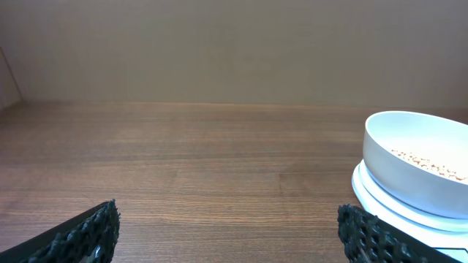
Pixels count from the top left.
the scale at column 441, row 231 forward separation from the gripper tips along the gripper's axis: 11.8 cm
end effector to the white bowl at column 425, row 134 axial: 24.4 cm
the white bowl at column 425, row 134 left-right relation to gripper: right
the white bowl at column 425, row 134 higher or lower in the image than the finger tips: higher
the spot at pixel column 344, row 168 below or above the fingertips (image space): above
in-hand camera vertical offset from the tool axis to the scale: 14.4 cm down
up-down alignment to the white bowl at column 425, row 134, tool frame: 8.6 cm down
